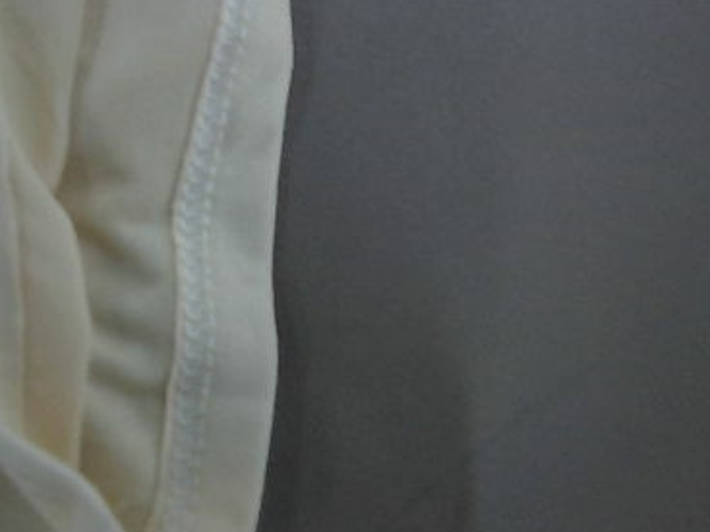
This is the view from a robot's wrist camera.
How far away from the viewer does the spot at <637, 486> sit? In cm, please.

19.9 cm

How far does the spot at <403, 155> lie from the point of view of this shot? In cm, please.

19.1 cm

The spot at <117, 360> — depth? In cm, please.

17.4 cm

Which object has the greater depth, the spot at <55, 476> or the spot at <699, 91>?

the spot at <699, 91>

